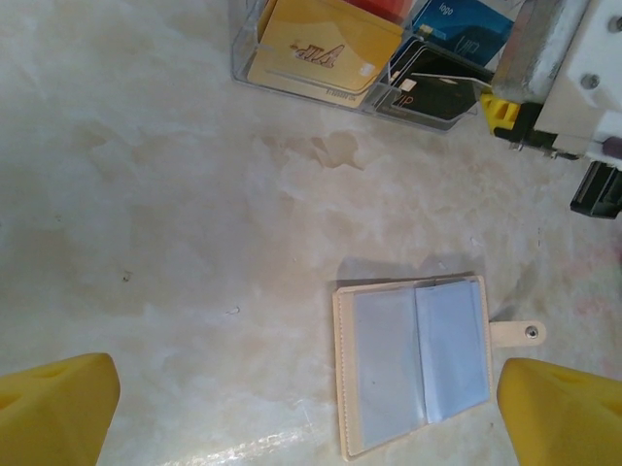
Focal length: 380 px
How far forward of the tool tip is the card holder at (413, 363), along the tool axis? The card holder at (413, 363): 0.130m.
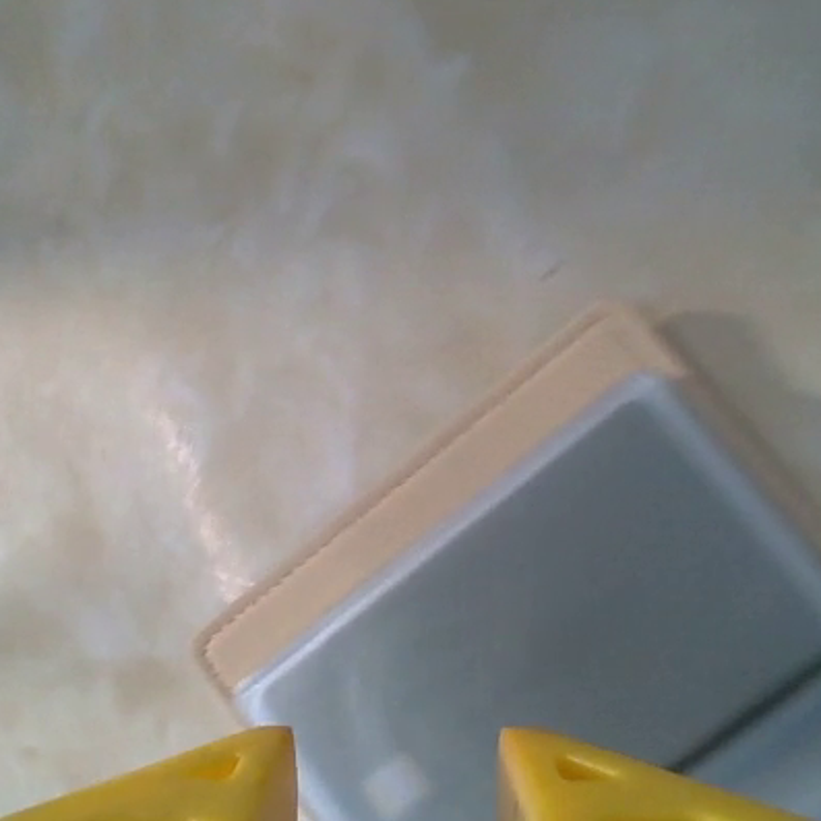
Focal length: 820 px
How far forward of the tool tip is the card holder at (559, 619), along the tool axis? The card holder at (559, 619): 0.043m.
